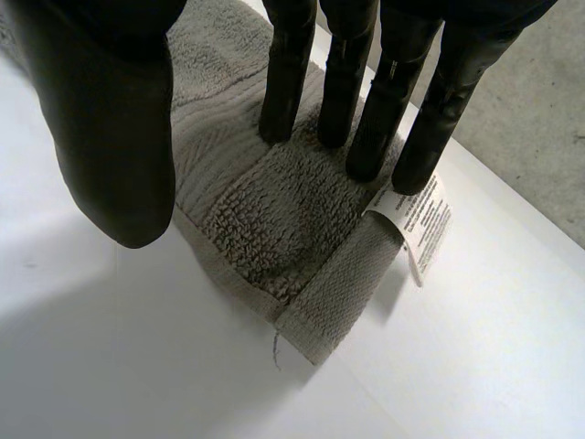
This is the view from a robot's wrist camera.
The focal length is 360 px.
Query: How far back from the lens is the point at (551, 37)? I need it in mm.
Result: It's 488 mm away.
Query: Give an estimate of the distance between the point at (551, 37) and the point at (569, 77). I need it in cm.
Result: Around 5.9 cm, point to point.
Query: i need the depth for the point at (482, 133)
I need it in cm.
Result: It's roughly 56.3 cm from the lens.
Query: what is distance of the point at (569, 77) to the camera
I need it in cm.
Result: Roughly 48.8 cm.
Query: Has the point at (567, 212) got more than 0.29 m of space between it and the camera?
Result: yes
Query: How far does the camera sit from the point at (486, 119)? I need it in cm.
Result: 55.5 cm or so.
